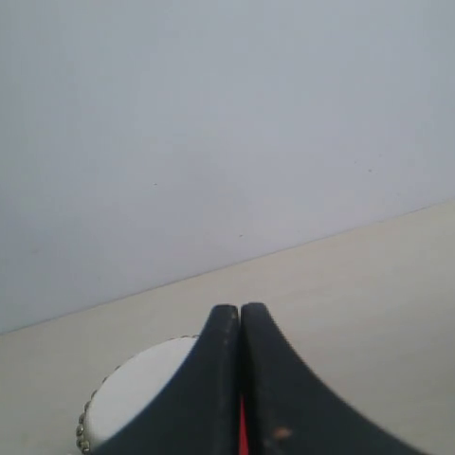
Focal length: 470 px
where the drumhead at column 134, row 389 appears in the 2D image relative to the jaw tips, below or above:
Below.
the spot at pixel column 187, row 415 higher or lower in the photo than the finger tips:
Lower.
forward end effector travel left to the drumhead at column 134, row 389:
16.6 cm.
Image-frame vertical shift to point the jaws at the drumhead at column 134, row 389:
Down.
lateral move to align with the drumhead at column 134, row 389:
6.8 cm left.
